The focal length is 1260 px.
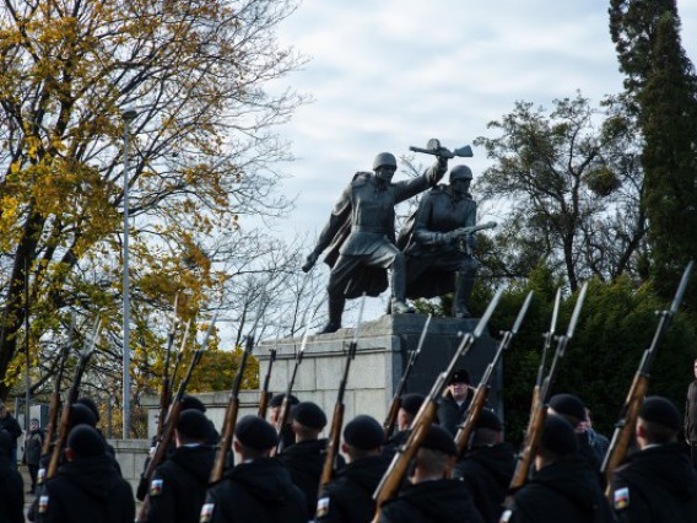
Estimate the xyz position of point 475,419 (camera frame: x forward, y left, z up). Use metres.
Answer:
(7.81, -0.79, -0.98)

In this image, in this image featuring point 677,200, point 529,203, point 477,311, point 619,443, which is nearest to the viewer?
point 619,443

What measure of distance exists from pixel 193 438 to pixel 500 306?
12.5 metres

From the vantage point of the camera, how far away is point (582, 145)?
41.7 m

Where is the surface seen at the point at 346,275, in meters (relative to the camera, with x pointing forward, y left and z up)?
(16.28, 0.02, -0.18)

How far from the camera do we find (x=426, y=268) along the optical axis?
1610cm

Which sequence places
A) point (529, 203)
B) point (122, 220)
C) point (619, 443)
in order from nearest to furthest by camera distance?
point (619, 443) < point (122, 220) < point (529, 203)

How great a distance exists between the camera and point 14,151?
25.8 metres

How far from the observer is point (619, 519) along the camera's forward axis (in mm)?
6505

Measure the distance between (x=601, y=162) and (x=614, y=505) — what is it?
118 feet

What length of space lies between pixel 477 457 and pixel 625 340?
12872 mm

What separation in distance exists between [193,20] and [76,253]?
585cm

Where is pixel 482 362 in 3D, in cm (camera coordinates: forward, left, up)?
(1579, -169, -127)

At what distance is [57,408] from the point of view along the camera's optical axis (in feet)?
30.9

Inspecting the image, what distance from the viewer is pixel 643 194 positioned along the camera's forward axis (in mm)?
37457

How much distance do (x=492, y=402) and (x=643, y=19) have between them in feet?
86.0

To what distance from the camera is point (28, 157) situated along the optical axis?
83.8ft

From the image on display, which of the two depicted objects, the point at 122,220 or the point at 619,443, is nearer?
the point at 619,443

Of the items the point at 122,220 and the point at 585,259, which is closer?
the point at 122,220

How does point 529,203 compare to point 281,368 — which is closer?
point 281,368

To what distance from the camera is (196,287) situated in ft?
84.0

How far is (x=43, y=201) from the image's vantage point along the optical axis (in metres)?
23.6

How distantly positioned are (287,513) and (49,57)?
19665mm
